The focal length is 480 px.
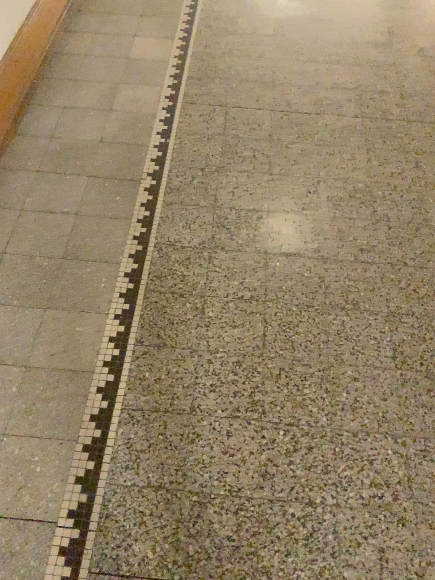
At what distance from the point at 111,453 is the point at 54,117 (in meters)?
1.47

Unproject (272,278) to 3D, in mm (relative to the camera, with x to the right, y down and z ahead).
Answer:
(189, -18, 1637)

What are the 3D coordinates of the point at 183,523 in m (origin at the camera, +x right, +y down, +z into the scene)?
(-0.08, 0.60, 1.21)

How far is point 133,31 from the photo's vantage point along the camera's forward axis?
2465 millimetres

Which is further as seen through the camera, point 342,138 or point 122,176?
point 342,138

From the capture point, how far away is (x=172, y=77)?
2271 millimetres

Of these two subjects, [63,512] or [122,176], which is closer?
[63,512]

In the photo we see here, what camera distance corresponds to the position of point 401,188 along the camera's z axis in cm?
190

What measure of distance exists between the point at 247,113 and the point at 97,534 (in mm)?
1735

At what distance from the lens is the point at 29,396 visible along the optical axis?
4.52ft

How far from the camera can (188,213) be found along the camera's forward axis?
1.79m

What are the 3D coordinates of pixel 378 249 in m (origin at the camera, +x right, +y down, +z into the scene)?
(0.58, -0.13, 1.73)

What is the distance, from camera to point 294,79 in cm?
230

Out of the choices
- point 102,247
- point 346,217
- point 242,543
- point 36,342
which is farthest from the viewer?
point 346,217

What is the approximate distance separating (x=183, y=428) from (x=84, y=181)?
105 cm

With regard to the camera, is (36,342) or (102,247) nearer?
(36,342)

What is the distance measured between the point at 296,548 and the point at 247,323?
0.64m

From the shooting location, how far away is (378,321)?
61.1 inches

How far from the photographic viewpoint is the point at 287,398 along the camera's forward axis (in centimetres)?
140

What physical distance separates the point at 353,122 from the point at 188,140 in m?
0.74

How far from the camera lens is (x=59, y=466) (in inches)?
50.1

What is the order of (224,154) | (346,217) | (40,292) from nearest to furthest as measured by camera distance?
1. (40,292)
2. (346,217)
3. (224,154)

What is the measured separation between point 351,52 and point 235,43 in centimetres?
59
